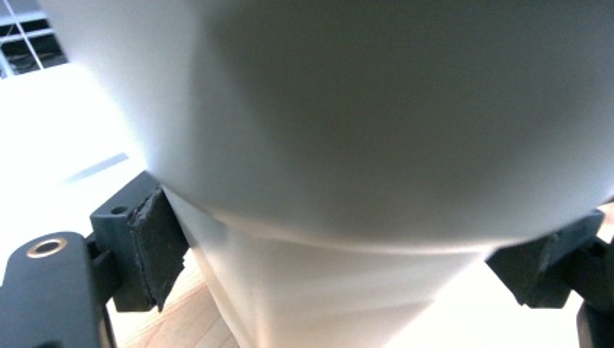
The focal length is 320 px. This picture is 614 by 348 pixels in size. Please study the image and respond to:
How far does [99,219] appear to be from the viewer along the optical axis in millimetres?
68

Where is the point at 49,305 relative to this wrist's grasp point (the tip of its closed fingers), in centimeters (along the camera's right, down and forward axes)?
(-5.4, 2.1, -5.8)

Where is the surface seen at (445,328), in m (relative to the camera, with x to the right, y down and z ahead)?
(0.078, 0.087, 0.177)

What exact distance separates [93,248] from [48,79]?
0.34 meters

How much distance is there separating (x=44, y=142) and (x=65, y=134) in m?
0.02

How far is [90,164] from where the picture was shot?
0.748 ft

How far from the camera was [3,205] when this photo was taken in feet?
0.65

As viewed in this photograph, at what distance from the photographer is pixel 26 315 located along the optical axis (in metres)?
0.05

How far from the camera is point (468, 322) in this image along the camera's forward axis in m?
0.18

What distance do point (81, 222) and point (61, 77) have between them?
213mm

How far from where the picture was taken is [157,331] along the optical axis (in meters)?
0.16

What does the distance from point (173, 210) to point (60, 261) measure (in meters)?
0.03

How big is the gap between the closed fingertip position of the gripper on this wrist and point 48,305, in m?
0.08

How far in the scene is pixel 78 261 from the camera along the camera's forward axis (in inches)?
2.45

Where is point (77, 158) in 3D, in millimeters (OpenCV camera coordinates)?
(-171, -12, 232)

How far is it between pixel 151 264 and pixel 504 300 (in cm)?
20.6

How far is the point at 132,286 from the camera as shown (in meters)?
0.07

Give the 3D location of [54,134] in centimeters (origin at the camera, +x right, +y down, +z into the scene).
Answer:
(-20.3, -3.2, 25.0)

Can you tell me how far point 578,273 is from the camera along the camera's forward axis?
0.07 m

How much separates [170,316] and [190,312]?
10 mm
